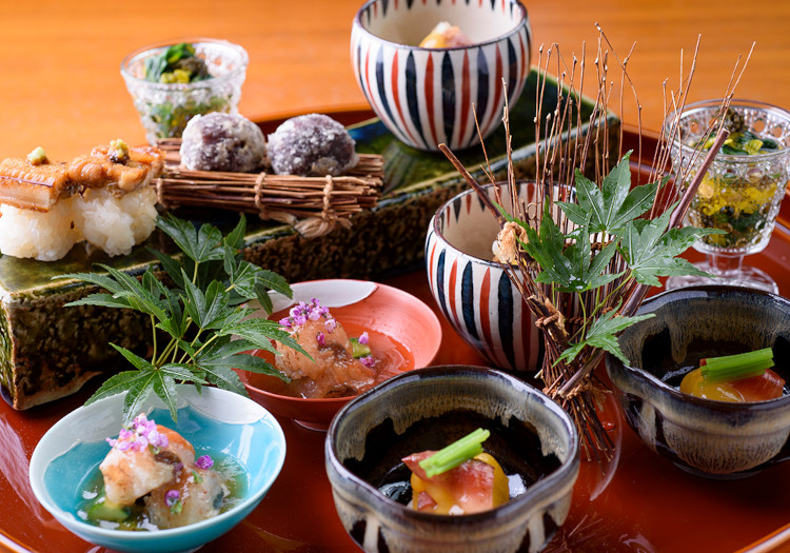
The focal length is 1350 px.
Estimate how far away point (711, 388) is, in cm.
47.3
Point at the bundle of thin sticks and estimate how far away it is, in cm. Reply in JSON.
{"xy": [560, 186], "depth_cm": 50.6}
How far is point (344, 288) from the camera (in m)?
0.57
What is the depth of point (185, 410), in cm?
49.1
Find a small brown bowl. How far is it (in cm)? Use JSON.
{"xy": [436, 427], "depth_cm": 46.9}
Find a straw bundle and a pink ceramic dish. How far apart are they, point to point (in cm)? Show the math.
Straw bundle: at (274, 193), depth ~ 56.5 cm
Pink ceramic dish: at (355, 315), depth ~ 56.4 cm
Difference across the image ~ 6.1 cm
Depth difference = 56.5 - 56.4 = 0.1 cm
Straight-line distance = sqrt(difference across the image**2 + depth difference**2) = sqrt(6.1**2 + 0.1**2) = 6.1 cm
